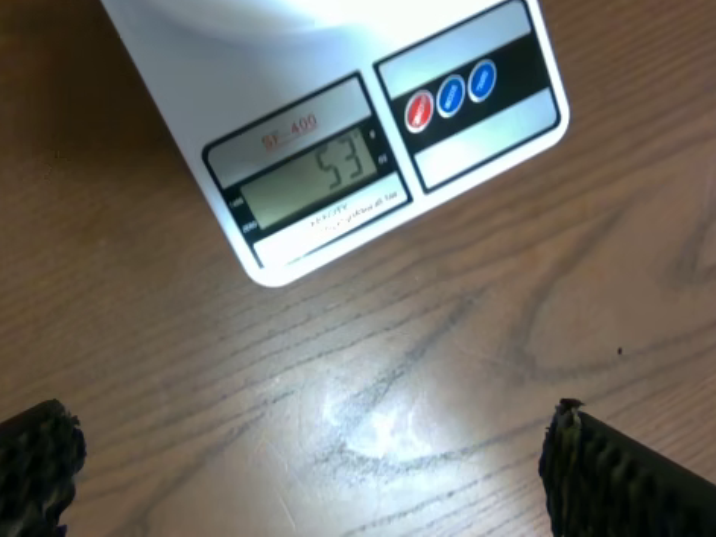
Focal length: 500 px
### how much further does the gripper need to advance to be level with the display at pixel (333, 169)
(in millimeters)
118

### how much further does the gripper need to advance to be level with the white digital scale at pixel (353, 101)
(in millimeters)
125

### you need to point at the white digital scale at pixel (353, 101) - up or down in your camera picture?
up

